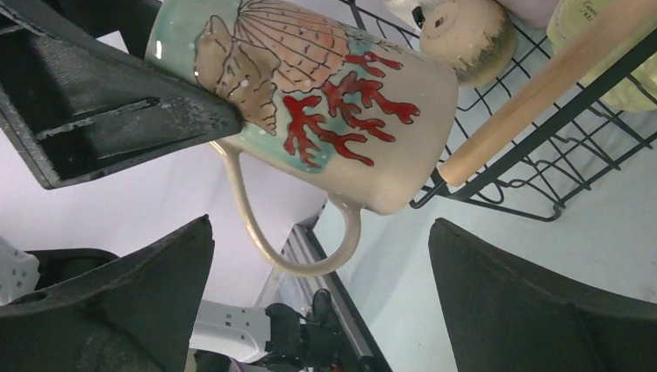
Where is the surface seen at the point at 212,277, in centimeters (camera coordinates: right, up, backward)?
(-26.2, -20.7, -85.2)

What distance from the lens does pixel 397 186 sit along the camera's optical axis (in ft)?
0.573

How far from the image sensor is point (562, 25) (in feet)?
0.876

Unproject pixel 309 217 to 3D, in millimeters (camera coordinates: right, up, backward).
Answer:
(-45, -71, -867)

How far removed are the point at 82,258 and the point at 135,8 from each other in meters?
0.298

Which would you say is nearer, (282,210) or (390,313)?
(390,313)

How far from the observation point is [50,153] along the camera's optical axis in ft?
0.498

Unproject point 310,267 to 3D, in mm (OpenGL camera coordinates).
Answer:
(-9, -40, -189)

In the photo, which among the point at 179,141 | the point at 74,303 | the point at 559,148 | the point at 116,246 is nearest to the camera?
the point at 74,303

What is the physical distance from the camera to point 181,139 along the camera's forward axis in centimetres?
16.5

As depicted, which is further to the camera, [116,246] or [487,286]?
[116,246]

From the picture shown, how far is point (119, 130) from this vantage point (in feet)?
0.527

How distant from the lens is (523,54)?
0.443 metres

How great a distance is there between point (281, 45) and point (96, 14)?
0.125 m

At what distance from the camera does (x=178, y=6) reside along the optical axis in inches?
6.17

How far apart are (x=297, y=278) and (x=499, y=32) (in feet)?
1.867

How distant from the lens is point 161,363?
0.333 ft

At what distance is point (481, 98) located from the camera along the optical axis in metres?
0.485

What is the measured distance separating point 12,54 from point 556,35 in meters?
0.319

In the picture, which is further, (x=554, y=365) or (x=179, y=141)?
(x=179, y=141)

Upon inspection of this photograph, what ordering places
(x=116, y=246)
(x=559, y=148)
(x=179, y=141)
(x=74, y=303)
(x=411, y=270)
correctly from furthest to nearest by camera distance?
1. (x=116, y=246)
2. (x=411, y=270)
3. (x=559, y=148)
4. (x=179, y=141)
5. (x=74, y=303)

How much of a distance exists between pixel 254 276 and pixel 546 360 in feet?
2.844

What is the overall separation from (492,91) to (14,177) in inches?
29.39
